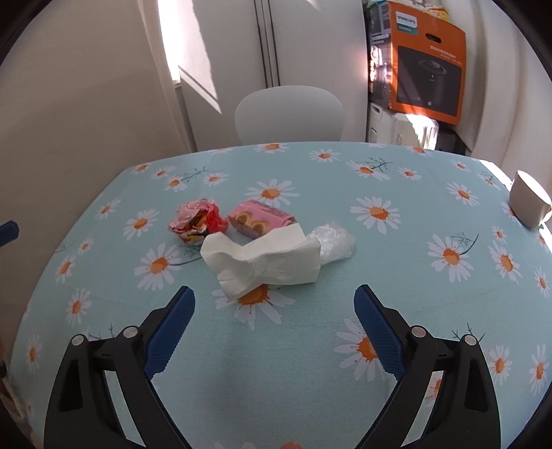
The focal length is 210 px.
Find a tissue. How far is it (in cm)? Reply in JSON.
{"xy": [265, 262], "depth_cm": 13.3}
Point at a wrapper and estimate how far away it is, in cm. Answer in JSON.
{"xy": [196, 221], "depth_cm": 19.2}
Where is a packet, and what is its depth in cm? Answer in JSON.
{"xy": [260, 218], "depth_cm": 18.7}
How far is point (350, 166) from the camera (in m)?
0.30
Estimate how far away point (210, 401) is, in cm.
10.5
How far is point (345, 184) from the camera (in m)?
0.26
